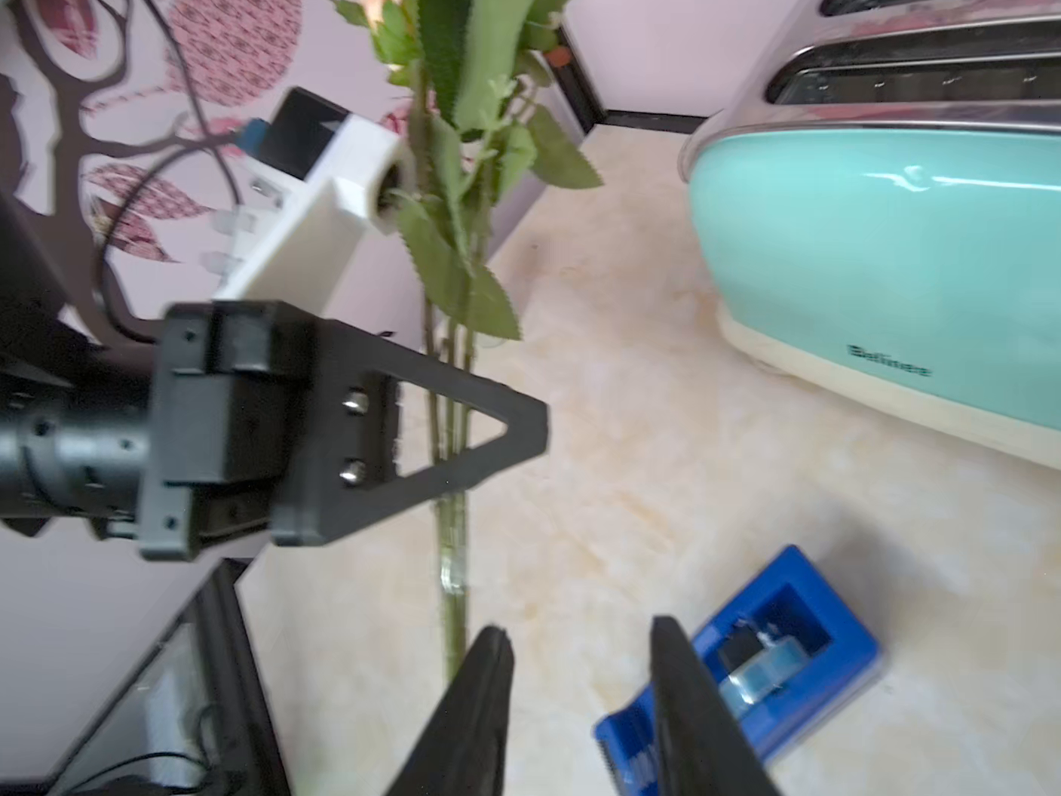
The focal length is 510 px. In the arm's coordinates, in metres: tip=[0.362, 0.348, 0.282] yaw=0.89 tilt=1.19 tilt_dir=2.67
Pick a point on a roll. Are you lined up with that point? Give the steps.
Roll: at (762, 671)
Going straight down, the gripper lands at: (791, 746)
Gap right in the picture ≈ 0.000 m
Gap up in the picture ≈ 0.024 m
Picture right, in the arm's axes = (cos(yaw), sin(yaw)) = (cos(0.89), sin(0.89)) = (0.629, 0.777)
Picture up, in the arm's axes = (-sin(yaw), cos(yaw)) = (-0.777, 0.629)
Move = gap right × picture right + gap up × picture up = 0.000 × (0.629, 0.777) + 0.024 × (-0.777, 0.629) = (-0.019, 0.015) m
Target = tip + move = (0.362, 0.348) + (-0.019, 0.015) = (0.343, 0.363) m
Length of the move = √((-0.019)² + 0.015²) = 0.024 m
Lined up (within 0.02 m)? 0.024 ≥ 0.02, so no
